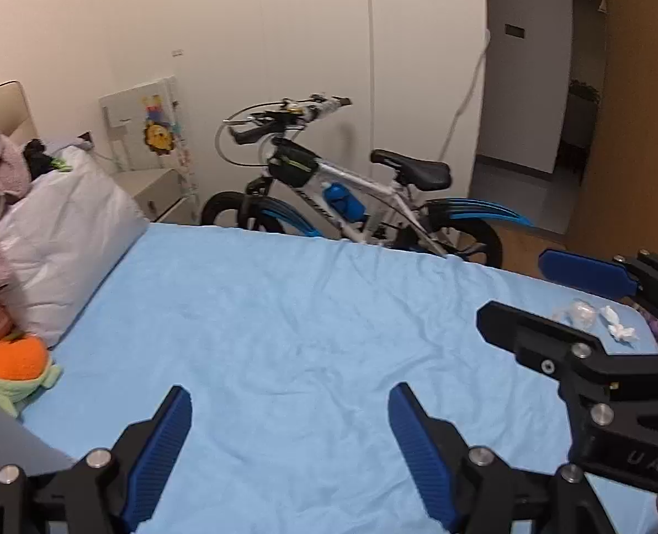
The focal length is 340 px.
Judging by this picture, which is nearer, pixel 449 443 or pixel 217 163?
pixel 449 443

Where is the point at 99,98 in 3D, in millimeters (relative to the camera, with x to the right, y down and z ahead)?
(-1027, -834, 1172)

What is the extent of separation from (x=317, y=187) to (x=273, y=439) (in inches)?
31.95

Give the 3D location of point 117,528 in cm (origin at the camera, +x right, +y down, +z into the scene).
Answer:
(-4.7, 5.9, 4.9)

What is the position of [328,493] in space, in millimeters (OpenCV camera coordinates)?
(7, 283, 359)

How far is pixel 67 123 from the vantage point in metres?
1.03

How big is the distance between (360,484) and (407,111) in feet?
3.79

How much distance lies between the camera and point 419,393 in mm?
478

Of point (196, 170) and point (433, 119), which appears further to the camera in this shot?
point (196, 170)

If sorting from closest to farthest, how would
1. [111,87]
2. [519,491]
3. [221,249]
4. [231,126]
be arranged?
[519,491] → [231,126] → [221,249] → [111,87]

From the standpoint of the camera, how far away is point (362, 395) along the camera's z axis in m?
0.48

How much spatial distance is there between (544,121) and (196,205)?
2.81 metres

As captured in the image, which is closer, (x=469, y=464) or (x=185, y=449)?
(x=469, y=464)

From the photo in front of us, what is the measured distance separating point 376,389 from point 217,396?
244 millimetres

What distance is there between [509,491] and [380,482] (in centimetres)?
38.0

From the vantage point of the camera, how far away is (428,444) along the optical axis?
83mm

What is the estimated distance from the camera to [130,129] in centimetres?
126.5

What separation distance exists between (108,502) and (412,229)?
113.3 cm

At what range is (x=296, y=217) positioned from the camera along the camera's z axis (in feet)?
3.61

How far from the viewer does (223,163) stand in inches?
55.81

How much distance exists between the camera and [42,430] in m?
0.38

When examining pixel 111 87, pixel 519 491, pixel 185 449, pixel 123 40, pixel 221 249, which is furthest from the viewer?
pixel 111 87

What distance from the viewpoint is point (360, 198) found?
111.3cm
